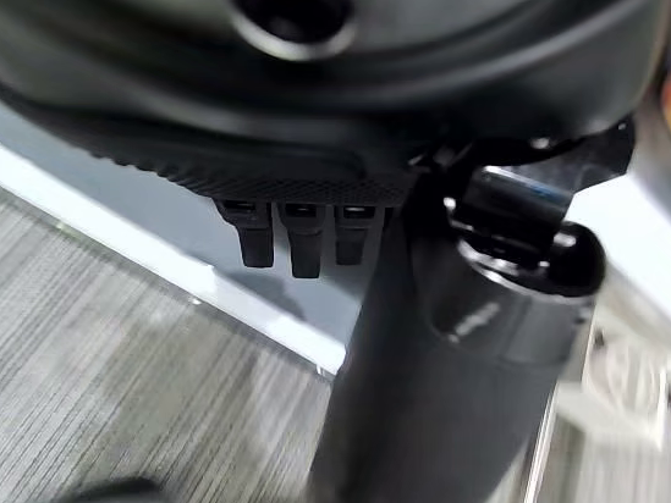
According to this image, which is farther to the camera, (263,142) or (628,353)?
(628,353)

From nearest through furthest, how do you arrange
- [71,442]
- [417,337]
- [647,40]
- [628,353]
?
1. [647,40]
2. [417,337]
3. [71,442]
4. [628,353]

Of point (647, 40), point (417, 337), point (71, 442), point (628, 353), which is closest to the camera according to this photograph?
point (647, 40)

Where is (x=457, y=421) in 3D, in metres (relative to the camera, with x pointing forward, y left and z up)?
(0.074, -0.025, -0.035)

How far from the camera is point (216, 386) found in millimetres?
556

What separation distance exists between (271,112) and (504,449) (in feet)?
0.258

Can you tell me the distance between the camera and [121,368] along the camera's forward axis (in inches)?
20.52

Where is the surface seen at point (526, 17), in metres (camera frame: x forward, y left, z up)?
(0.045, -0.023, 0.028)

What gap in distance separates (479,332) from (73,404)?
593mm

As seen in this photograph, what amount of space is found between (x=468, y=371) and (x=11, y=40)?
8.5 cm

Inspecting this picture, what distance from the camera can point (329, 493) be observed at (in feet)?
0.337

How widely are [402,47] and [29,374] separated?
0.620m

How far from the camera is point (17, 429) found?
46.6 centimetres

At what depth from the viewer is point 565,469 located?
0.741m

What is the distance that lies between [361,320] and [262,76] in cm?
5.8

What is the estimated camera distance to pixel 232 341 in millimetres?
580

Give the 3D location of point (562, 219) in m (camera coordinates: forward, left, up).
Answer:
(0.066, -0.041, 0.006)

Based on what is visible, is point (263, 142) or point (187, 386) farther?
point (187, 386)

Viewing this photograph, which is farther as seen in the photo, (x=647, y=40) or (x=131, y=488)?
(x=131, y=488)

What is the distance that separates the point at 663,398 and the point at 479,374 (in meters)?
0.945

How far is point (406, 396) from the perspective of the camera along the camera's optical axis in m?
0.077

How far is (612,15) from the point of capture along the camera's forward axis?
0.044 metres

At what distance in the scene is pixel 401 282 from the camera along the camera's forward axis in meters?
0.075
